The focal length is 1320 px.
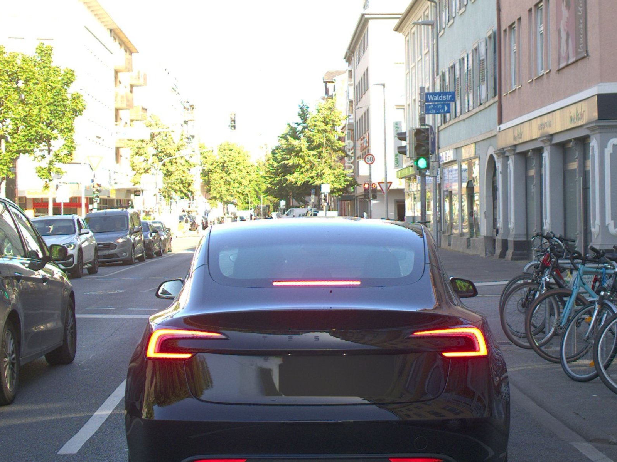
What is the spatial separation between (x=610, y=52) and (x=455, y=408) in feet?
74.4

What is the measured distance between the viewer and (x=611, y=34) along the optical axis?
1074 inches

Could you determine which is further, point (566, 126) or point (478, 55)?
point (478, 55)

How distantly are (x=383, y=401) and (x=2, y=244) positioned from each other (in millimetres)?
5367

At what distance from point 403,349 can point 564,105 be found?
26765 mm

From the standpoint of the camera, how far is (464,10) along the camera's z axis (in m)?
50.8

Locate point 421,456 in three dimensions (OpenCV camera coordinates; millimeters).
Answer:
(485, 960, 5664)

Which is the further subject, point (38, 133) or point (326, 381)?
point (38, 133)

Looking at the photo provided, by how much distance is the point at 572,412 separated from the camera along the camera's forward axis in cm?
972

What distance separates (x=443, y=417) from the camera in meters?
5.77

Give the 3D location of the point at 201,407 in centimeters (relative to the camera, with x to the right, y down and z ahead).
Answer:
(-46, 76, 568)

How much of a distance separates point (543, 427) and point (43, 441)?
135 inches

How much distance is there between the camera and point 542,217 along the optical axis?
37211mm

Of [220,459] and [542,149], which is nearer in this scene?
[220,459]

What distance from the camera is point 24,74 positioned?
44879mm

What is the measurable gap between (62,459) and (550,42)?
2784 centimetres

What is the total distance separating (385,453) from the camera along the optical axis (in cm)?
564

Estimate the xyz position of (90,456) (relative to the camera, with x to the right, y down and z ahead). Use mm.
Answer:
(-1337, 1379, 8115)

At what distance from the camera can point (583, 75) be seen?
30.0 metres

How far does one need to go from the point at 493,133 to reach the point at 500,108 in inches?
51.6

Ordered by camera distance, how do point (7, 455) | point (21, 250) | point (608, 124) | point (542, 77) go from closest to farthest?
point (7, 455)
point (21, 250)
point (608, 124)
point (542, 77)

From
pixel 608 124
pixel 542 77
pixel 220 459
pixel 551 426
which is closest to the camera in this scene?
pixel 220 459

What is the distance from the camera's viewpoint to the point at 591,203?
30033 millimetres
